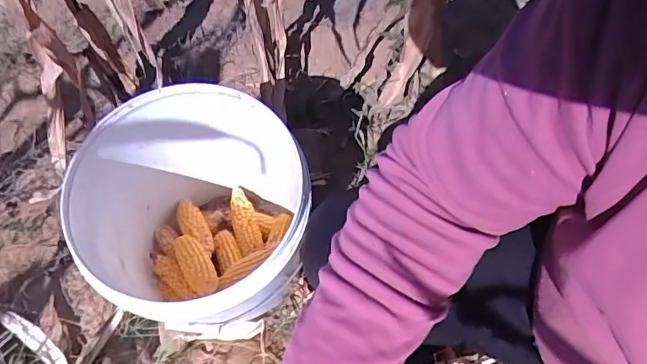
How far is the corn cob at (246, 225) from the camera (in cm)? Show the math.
Endpoints: (234, 187), (253, 252)
Real span ≈ 12.4 cm
Apparent span = √((253 − 234)² + (252 − 187)²) = 68 px
Focal length ≈ 490 px
Distance = focal length × real span / apparent span = 490 × 12.4 / 68 = 89.4 cm
